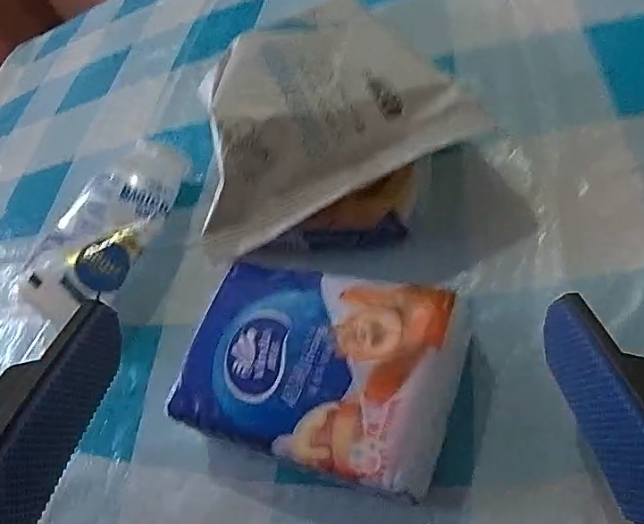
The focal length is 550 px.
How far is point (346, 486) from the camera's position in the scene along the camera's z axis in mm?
146

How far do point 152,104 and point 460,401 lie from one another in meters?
0.244

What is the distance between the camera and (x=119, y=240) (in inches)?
8.18

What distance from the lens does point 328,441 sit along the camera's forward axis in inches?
5.04

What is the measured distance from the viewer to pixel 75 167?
304 mm

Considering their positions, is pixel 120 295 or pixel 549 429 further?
pixel 120 295

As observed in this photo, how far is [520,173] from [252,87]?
0.097 metres

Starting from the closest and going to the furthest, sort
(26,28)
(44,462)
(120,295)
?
(44,462)
(120,295)
(26,28)

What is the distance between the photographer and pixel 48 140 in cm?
34.1

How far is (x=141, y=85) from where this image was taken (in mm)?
323

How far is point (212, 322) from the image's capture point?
0.163 metres

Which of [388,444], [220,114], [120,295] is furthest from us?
[120,295]

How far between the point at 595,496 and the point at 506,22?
0.191 metres

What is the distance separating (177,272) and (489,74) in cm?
14.9

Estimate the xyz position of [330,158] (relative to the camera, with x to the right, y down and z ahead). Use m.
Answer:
(0.003, -0.032, 0.169)

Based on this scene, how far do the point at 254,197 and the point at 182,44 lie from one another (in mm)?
208

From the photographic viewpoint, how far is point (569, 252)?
0.500 ft

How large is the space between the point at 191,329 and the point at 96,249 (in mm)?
50

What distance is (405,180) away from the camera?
7.11 inches

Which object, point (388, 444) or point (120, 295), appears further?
point (120, 295)

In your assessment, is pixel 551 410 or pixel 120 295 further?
pixel 120 295

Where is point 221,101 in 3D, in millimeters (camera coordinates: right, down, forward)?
(-35, -54, 182)

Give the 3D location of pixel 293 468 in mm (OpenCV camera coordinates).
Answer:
(-9, 62, 155)
